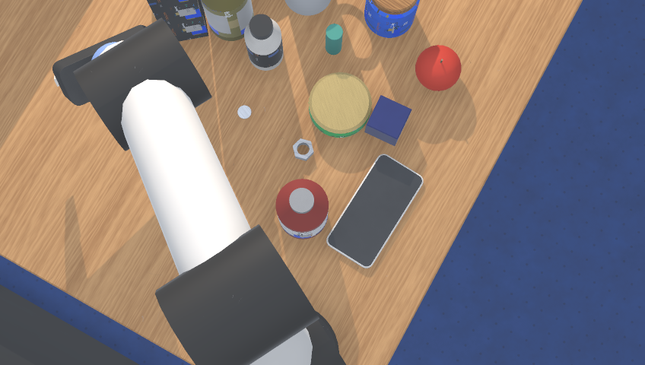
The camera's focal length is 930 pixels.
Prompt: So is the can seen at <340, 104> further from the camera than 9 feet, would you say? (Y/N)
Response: N

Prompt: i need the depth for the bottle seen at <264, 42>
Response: 3.9 feet

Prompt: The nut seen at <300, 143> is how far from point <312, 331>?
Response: 1.0 feet

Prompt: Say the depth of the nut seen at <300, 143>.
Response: 4.1 feet

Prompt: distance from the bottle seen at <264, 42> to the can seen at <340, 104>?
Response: 0.4 feet

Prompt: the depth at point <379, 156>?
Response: 4.1 feet

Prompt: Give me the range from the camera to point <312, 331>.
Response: 3.4 feet

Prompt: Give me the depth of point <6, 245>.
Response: 4.1 feet

